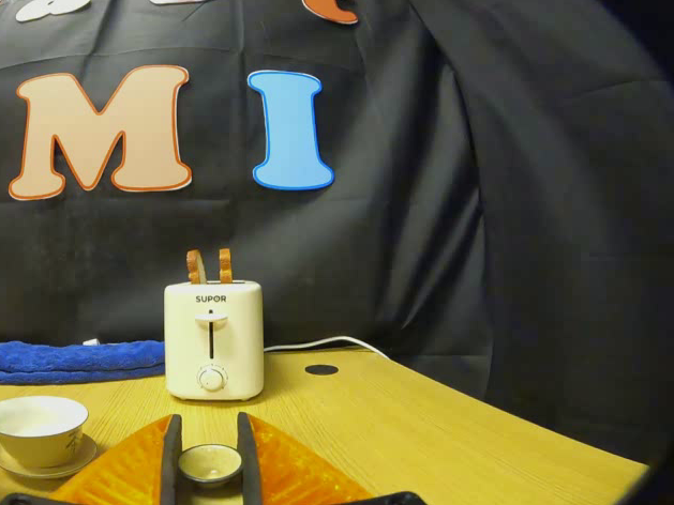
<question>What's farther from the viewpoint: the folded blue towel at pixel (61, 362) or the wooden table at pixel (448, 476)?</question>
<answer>The folded blue towel is deeper.</answer>
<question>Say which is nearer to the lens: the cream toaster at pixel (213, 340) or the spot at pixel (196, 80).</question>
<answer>The cream toaster at pixel (213, 340) is closest.</answer>
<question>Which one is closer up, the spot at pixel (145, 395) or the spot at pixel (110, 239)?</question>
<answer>The spot at pixel (145, 395) is closer to the camera.</answer>
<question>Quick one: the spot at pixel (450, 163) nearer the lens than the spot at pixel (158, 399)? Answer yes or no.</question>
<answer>No.</answer>
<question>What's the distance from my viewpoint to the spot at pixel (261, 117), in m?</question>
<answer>Estimated at 0.655 m.</answer>
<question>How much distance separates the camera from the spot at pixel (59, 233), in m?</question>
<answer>The depth is 0.504 m.</answer>
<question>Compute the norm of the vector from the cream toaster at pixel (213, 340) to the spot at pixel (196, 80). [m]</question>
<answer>I get 0.598 m.</answer>
